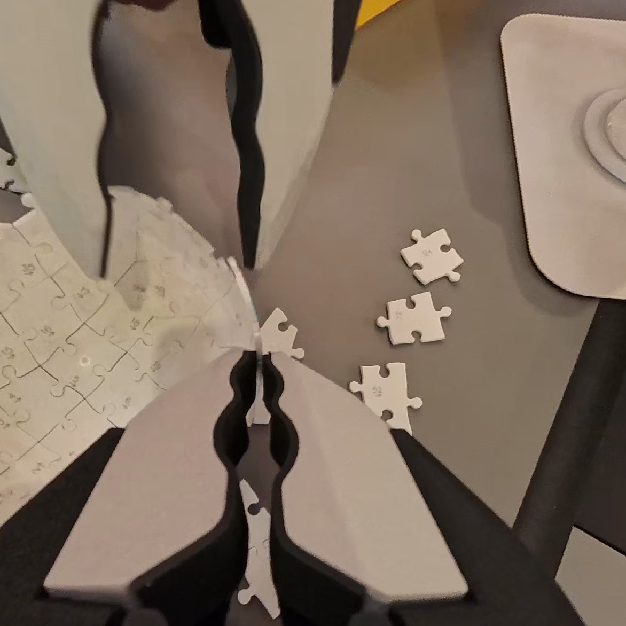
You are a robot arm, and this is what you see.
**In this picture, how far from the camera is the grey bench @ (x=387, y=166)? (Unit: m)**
0.293 m

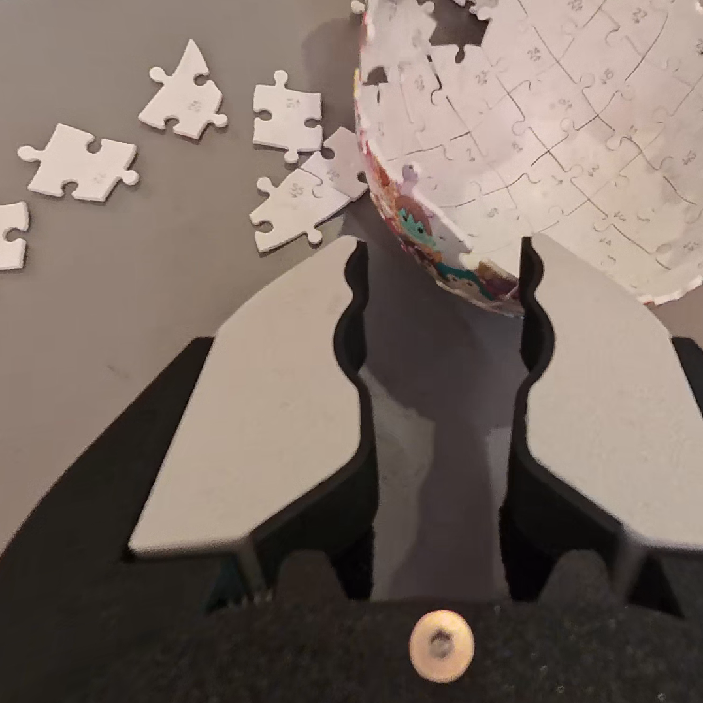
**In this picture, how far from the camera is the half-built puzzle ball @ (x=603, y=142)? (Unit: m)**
0.180 m

